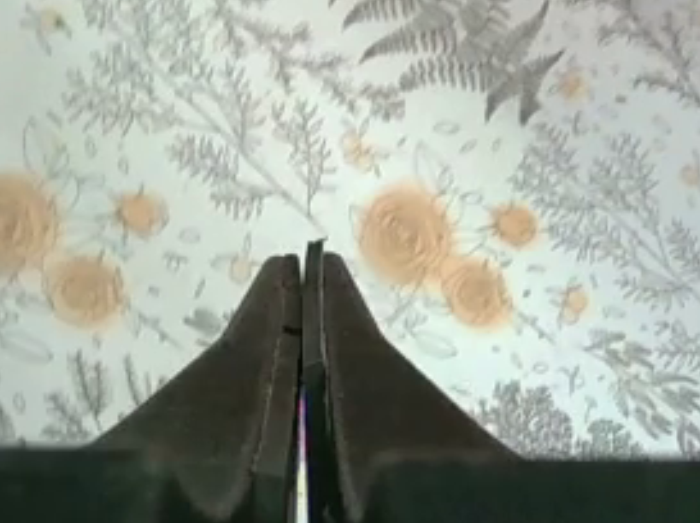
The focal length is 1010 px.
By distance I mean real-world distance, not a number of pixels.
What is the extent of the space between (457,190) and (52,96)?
0.185 metres

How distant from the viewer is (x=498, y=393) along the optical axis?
45.6 cm

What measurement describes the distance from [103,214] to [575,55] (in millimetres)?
247

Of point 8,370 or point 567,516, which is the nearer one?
point 567,516

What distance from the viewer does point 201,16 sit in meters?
0.434

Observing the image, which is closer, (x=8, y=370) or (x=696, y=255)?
(x=8, y=370)

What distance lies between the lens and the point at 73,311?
397mm

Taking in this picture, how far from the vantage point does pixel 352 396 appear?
0.306 feet

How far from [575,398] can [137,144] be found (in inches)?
8.90

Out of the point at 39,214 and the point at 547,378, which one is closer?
the point at 39,214

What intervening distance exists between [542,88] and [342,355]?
408mm

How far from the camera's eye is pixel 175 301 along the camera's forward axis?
412 mm

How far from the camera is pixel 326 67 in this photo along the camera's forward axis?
1.480 ft

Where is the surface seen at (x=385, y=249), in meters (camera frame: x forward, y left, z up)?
(0.448, -0.016, 0.006)

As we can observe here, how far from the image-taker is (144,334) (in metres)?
0.406

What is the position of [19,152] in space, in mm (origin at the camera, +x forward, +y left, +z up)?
(398, 133, 44)

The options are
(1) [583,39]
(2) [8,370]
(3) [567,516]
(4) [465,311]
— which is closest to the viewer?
(3) [567,516]

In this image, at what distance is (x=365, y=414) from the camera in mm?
89

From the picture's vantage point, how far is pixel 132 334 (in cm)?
40.3

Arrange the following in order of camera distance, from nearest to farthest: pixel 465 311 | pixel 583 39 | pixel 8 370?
1. pixel 8 370
2. pixel 465 311
3. pixel 583 39

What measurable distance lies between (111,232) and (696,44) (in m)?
0.321

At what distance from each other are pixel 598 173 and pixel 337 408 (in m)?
0.425

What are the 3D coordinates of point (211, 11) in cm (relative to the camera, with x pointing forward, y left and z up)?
(43.6, 6.1, 11.1)
